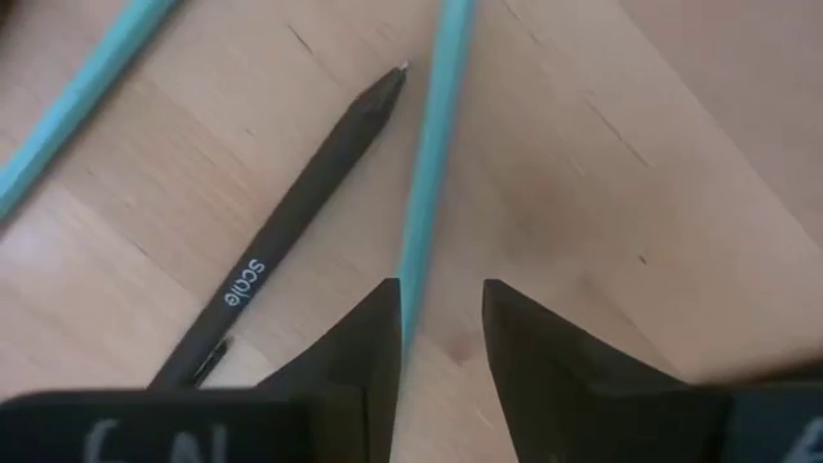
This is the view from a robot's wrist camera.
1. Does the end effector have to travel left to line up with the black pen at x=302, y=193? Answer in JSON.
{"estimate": true}
